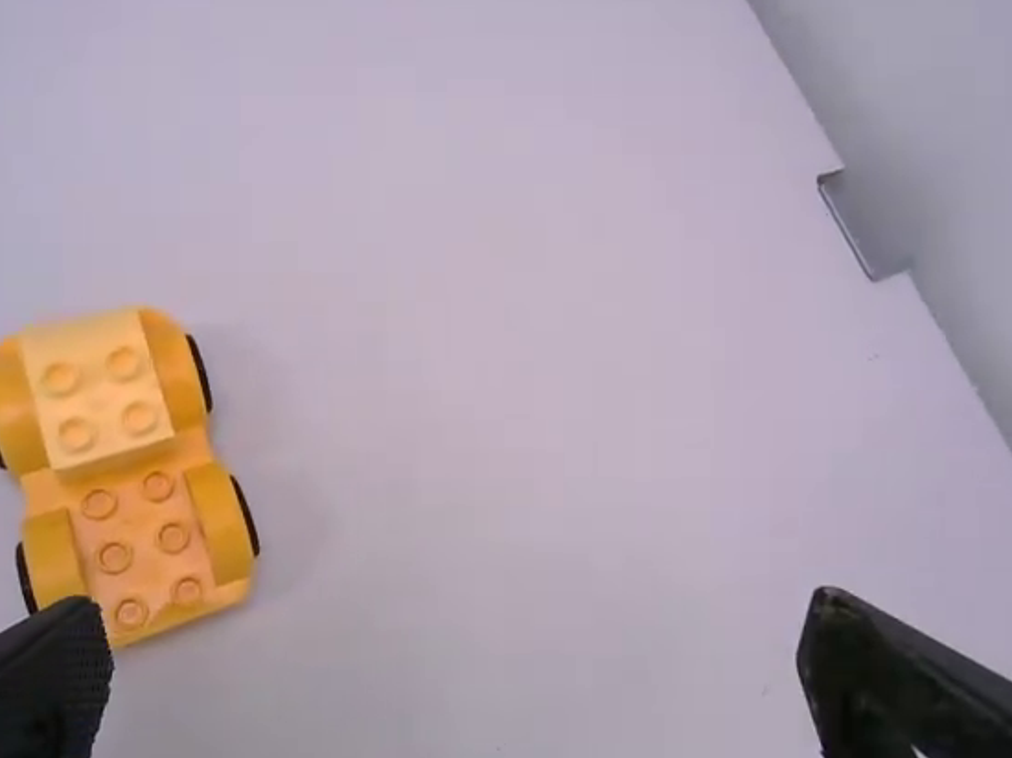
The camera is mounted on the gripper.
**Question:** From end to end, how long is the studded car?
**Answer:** around 3.6 inches

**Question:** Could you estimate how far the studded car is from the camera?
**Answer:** around 8.0 inches

